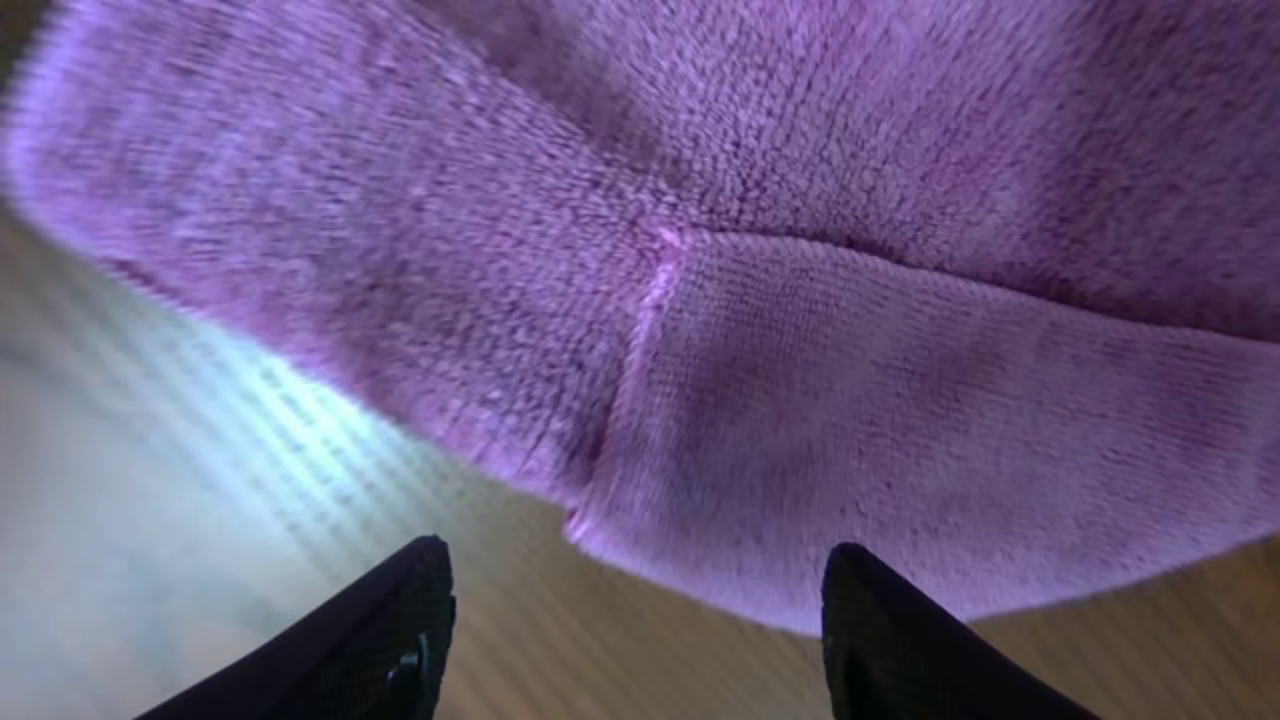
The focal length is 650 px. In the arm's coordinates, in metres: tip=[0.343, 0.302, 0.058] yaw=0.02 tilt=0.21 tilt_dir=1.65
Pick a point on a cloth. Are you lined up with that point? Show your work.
Cloth: pixel (803, 271)
Going straight down, the gripper lands at: (637, 468)
Error right in the image ≈ 0.034 m
Error up in the image ≈ 0.043 m
Image right, in the arm's axes = (cos(yaw), sin(yaw)) = (cos(0.02), sin(0.02)) = (1.000, 0.020)
Image up, in the arm's axes = (-sin(yaw), cos(yaw)) = (-0.020, 1.000)
Move = error right × image right + error up × image up = 0.034 × (1.000, 0.020) + 0.043 × (-0.020, 1.000) = (0.033, 0.044) m
New position = tip + move = (0.343, 0.302) + (0.033, 0.044) = (0.376, 0.346) m
Distance to move = √(0.033² + 0.044²) = 0.055 m
Lined up (within 0.02 m)? 0.055 ≥ 0.02, so no
